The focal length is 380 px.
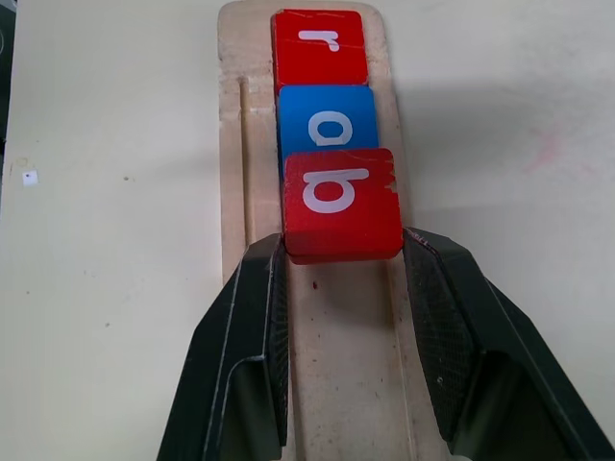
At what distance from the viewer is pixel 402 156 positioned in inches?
5.32

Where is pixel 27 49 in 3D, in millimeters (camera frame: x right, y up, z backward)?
(-105, 68, -142)

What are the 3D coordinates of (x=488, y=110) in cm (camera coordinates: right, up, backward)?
(7.2, 4.6, -14.6)

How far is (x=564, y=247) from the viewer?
0.133 meters

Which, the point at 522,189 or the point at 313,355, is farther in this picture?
the point at 522,189

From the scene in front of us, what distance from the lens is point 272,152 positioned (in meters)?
0.128

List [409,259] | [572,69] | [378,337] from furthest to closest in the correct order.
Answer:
1. [572,69]
2. [378,337]
3. [409,259]

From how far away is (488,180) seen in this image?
13.8 centimetres

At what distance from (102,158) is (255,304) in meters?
0.097

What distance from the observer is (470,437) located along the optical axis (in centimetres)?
6.5

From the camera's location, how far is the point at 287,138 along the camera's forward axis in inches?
4.95

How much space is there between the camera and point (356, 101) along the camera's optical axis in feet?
0.431

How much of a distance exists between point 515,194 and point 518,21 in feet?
0.263

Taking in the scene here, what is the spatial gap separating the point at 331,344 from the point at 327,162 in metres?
0.053

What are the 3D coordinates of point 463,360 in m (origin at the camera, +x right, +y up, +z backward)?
(0.027, -0.022, -0.062)

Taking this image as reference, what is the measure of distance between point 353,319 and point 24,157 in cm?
12.5

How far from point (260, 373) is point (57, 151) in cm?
11.9

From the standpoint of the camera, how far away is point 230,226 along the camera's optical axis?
4.83 inches

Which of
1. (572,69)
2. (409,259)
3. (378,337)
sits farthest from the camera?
(572,69)

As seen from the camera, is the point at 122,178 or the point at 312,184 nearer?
the point at 312,184

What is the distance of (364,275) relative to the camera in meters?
0.117

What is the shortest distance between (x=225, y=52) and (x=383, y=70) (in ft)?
0.196

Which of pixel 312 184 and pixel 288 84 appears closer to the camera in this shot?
pixel 312 184
